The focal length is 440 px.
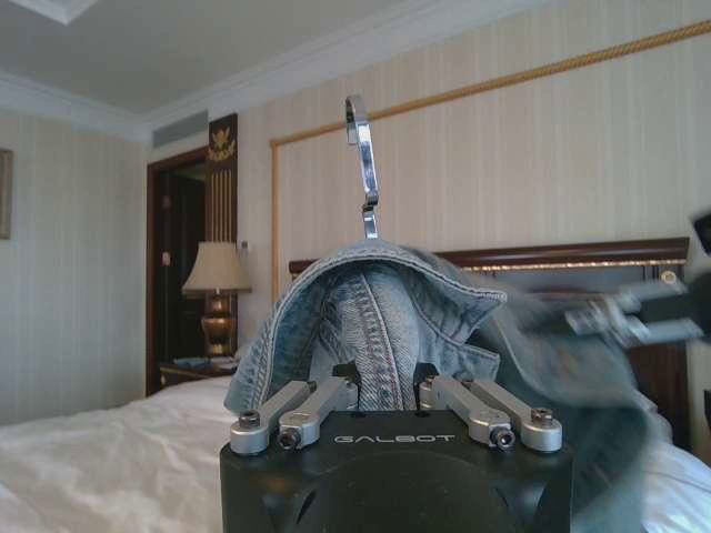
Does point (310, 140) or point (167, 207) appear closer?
point (310, 140)

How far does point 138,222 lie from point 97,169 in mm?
508

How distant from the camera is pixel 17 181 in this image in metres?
2.989

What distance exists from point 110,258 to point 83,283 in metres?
0.282

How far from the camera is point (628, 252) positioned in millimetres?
1670

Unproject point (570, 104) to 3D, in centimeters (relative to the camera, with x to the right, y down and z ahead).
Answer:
(90.9, -71.5, 184.8)

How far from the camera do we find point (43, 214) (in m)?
3.114

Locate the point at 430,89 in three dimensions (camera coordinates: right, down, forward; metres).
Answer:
(0.375, -0.933, 2.219)

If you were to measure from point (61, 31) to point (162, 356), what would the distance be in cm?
236.7

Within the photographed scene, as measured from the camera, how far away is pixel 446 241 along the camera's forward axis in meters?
2.164

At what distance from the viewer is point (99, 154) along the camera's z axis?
3.431 m

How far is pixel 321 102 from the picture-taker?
262.6cm

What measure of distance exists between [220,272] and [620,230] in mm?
2082

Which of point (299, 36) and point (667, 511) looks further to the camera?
point (299, 36)

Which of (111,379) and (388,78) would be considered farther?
(111,379)

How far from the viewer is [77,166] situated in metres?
3.300

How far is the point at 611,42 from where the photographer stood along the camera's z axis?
176.5 cm

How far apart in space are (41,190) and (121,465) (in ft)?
9.382

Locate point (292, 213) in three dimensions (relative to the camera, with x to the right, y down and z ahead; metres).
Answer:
(-0.401, -0.370, 2.748)

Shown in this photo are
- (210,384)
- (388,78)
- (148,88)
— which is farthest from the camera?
(148,88)

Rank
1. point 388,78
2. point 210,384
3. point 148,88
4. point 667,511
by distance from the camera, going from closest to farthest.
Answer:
point 667,511, point 210,384, point 388,78, point 148,88

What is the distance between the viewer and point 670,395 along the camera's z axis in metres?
1.598

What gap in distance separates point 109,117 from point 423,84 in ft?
8.697
